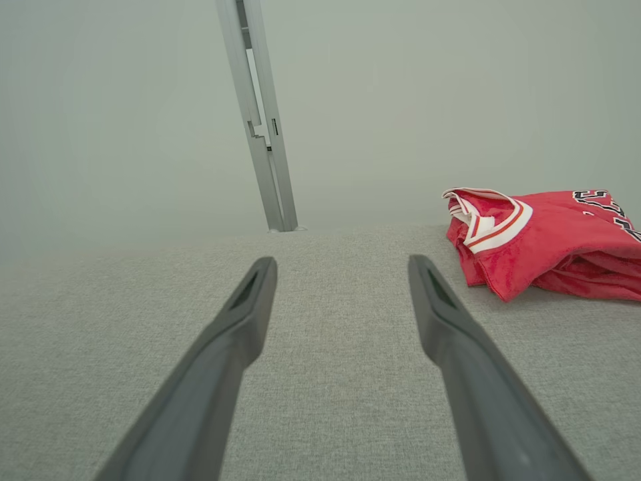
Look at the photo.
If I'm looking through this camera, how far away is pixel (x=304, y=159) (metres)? About 0.757 metres from the camera.
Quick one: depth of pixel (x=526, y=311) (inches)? That's 11.2 inches.
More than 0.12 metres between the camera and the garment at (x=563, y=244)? Yep.
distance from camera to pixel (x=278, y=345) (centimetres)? Approximately 28.8 centimetres.
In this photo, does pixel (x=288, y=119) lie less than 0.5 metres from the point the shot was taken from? Nope.
